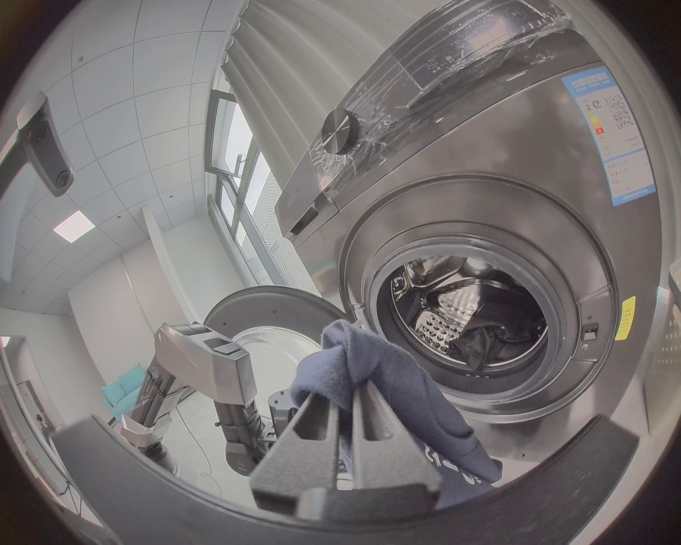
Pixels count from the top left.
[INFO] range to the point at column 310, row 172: 27 cm.
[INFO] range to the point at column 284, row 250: 237 cm.
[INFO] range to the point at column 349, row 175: 22 cm.
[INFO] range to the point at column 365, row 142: 18 cm.
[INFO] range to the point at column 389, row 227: 24 cm.
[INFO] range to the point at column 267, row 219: 227 cm.
